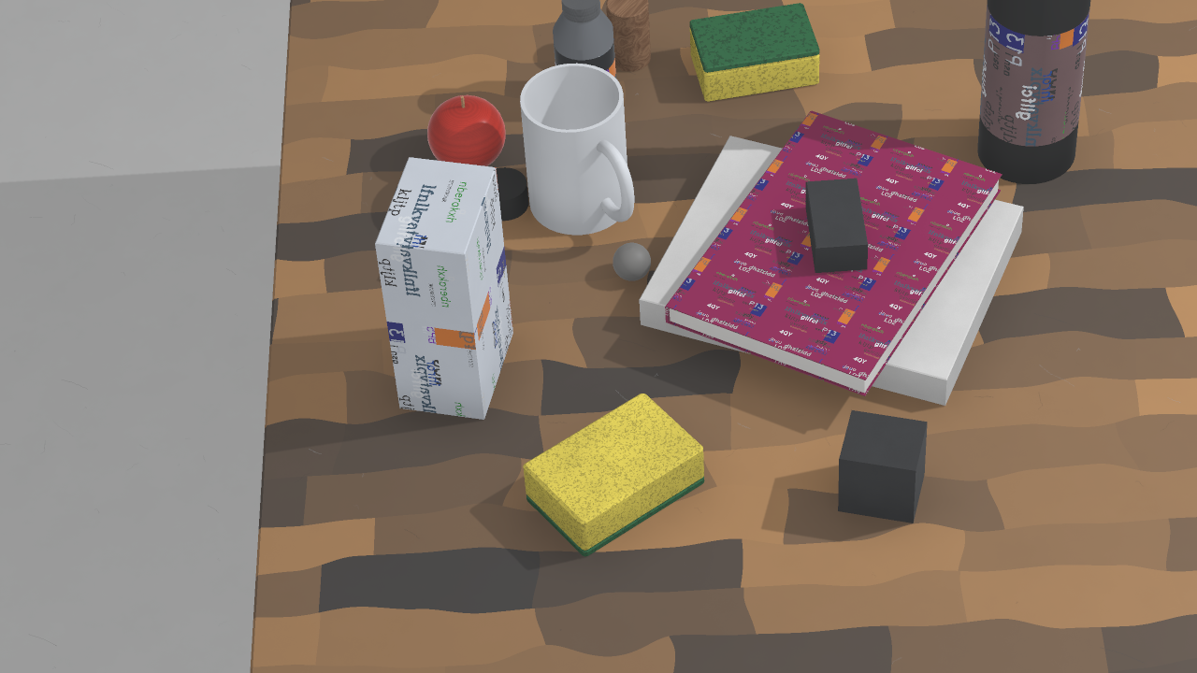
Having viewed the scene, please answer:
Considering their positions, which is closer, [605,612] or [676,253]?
[605,612]

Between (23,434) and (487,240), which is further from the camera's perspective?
(23,434)

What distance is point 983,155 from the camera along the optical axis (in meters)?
2.196

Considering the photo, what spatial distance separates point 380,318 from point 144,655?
0.869 metres

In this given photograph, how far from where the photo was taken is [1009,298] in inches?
82.75

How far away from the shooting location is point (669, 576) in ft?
6.357

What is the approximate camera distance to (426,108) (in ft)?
7.477

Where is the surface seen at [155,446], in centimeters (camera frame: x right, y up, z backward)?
(-47.9, -11.9, -305.9)

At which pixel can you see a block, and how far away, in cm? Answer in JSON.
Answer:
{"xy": [882, 466], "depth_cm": 192.4}

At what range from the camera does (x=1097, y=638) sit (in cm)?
188.3

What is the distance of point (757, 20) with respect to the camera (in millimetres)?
2276

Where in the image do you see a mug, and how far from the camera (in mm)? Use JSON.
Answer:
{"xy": [576, 149], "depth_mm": 2106}

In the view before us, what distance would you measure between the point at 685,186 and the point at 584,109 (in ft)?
0.333

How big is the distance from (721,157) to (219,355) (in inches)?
43.61

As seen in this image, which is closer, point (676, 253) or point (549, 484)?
point (549, 484)

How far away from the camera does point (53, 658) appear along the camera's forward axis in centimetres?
286.8

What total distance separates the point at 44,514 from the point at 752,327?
121.1 cm

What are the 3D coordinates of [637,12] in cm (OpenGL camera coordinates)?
(3.1, 25.9, -225.7)

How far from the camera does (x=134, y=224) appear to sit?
3.299m
